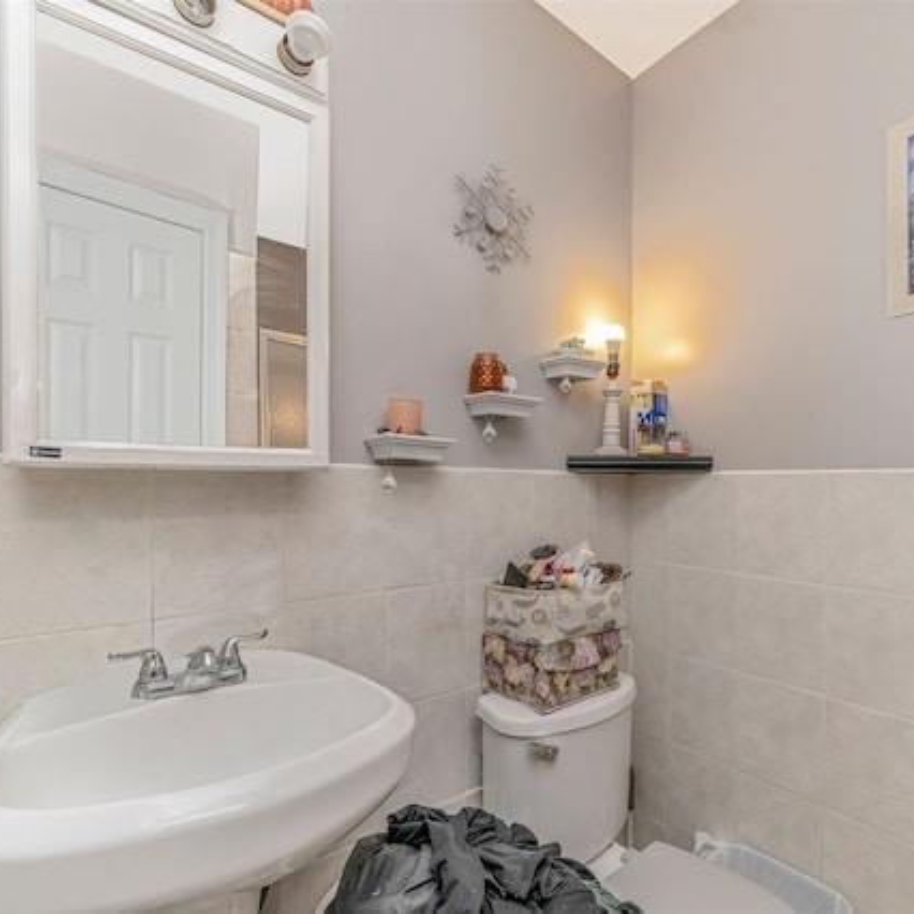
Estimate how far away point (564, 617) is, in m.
1.31
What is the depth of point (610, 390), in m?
1.67
